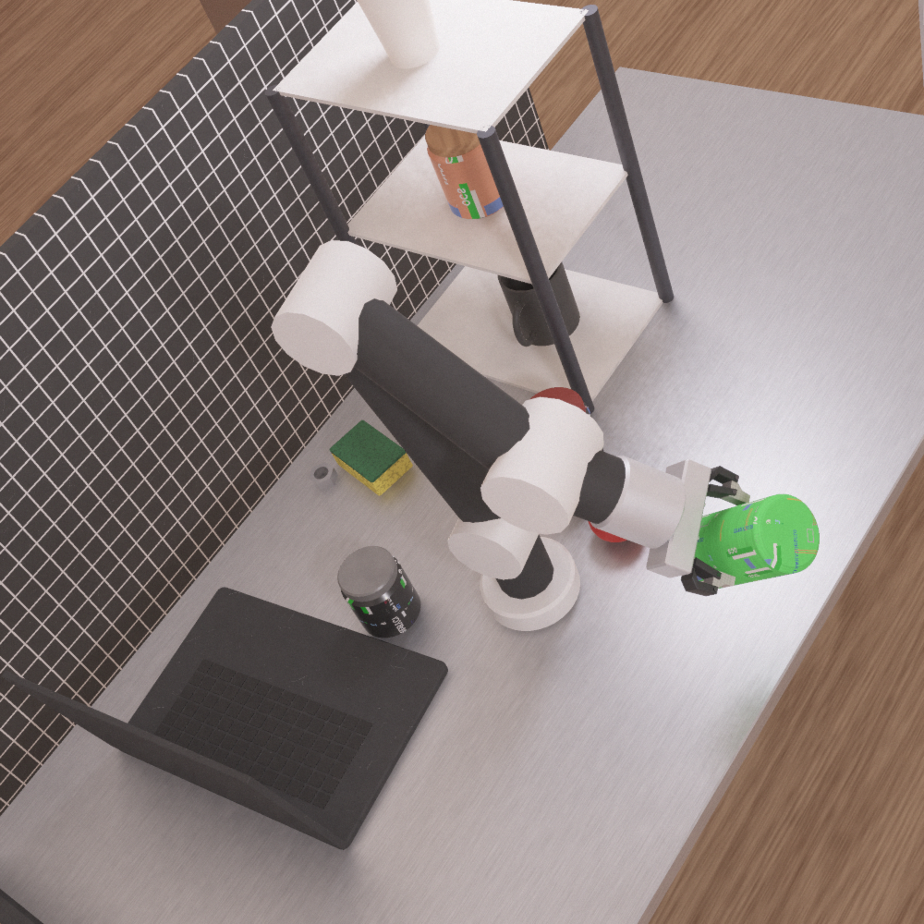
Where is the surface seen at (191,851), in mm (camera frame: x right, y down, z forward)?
(-306, 441, 1550)

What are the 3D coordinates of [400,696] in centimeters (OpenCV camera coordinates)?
(-7.1, 27.0, 157.9)

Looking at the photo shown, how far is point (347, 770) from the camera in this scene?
1.54 m

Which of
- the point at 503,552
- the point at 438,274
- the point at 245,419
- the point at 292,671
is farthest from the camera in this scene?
the point at 438,274

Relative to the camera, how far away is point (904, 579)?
2488 mm

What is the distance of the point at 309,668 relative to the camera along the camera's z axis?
164.4cm

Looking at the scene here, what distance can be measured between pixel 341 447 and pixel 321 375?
41.1 cm

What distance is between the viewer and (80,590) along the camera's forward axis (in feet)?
6.40

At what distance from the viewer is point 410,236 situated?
1.74 m

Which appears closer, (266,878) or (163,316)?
(266,878)

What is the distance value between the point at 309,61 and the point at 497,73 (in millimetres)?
265

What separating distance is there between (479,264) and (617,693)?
54.1cm

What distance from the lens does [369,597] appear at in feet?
5.20

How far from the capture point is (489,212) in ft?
5.60

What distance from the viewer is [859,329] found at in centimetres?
172.7

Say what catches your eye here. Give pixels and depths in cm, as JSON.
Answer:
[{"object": "sponge", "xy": [370, 457], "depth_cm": 179.8}]

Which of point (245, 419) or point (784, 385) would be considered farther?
point (245, 419)

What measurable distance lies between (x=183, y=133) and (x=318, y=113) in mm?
257
